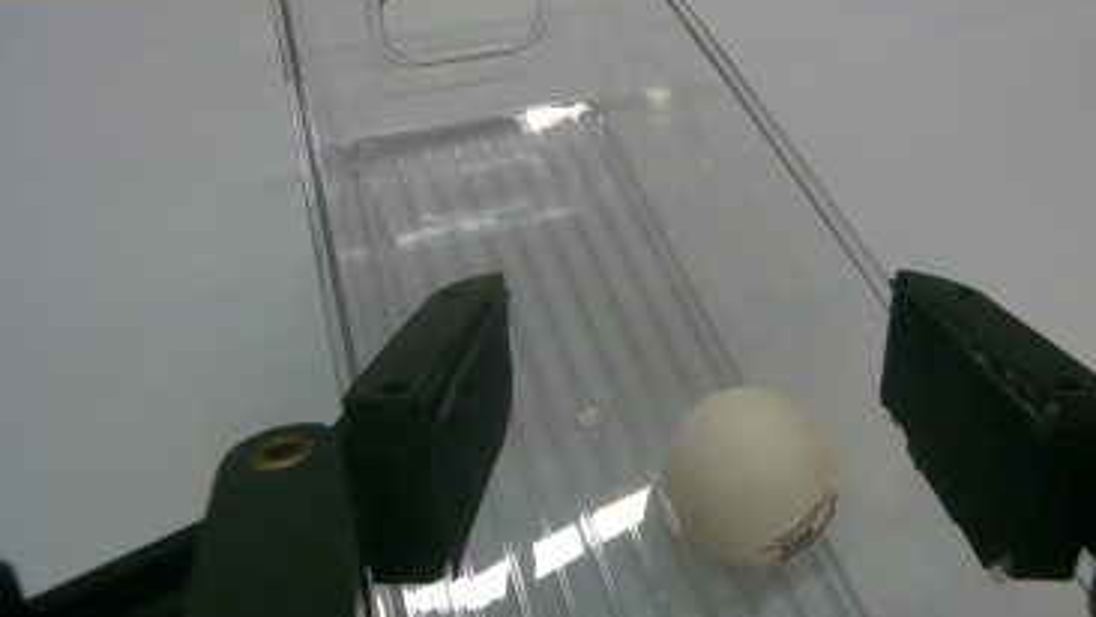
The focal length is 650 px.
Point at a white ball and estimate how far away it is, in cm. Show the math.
Location: (753, 480)
Edge pixels: (718, 392), (784, 556)
Apparent size = sqrt((784 - 718)**2 + (556 - 392)**2) = 177 px
True size ~ 3.7 cm
Distance = focal length * true size / apparent size = 650 * 3.7 / 177 = 13.6 cm
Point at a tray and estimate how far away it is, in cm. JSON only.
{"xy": [543, 142], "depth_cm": 24.1}
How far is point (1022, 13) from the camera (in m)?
0.33
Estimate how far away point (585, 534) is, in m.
0.17
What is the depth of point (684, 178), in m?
0.24
